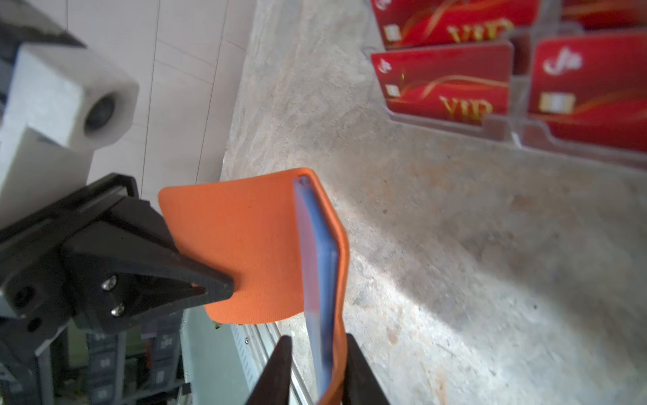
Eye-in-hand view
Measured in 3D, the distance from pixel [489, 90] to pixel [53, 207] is 0.232 metres.
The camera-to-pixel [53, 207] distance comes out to 0.117 metres.
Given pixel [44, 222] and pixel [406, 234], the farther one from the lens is pixel [406, 234].
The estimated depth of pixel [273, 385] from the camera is 0.066 metres.
